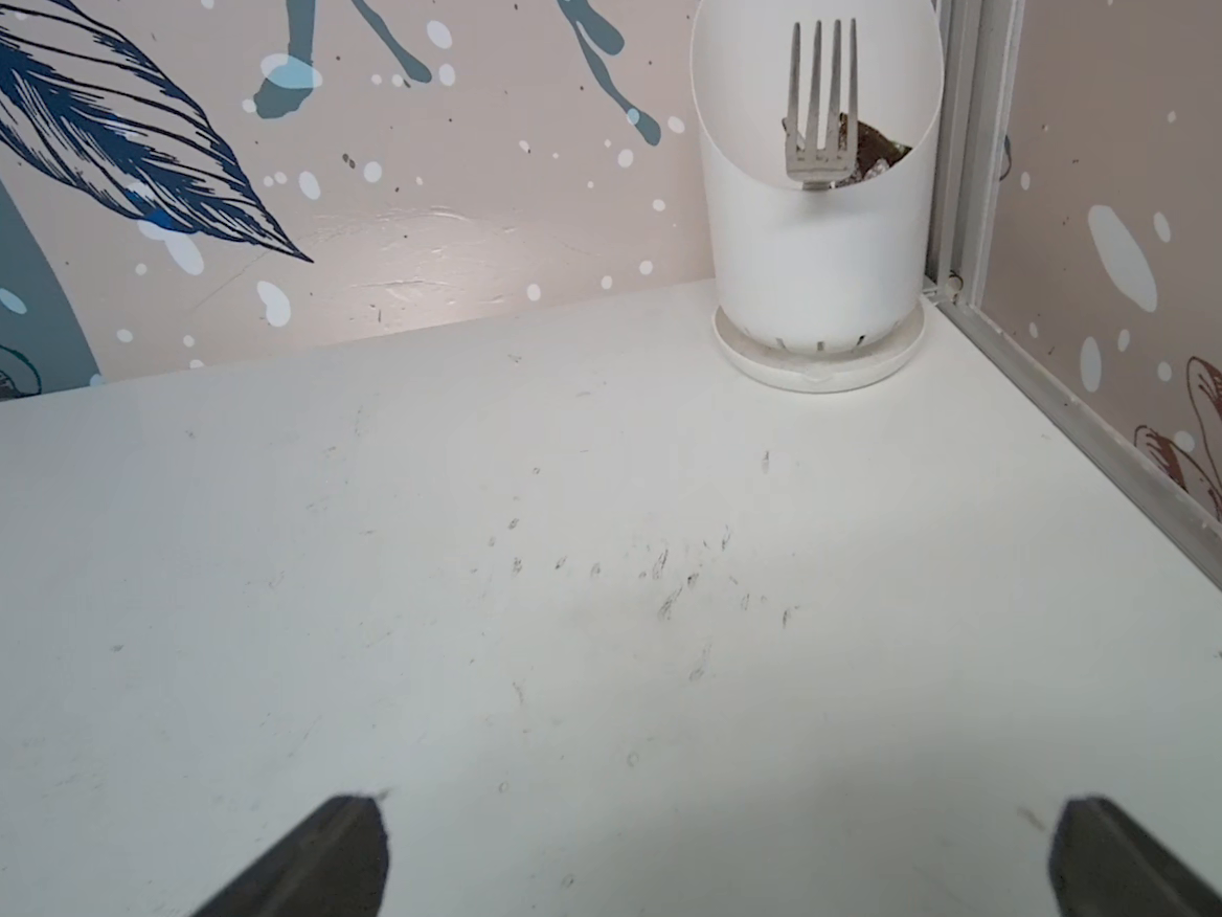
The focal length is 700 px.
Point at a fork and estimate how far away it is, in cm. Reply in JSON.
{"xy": [819, 154], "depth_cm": 31.0}
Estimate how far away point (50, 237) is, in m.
0.42
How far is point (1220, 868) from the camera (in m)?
0.19
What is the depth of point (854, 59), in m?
0.31
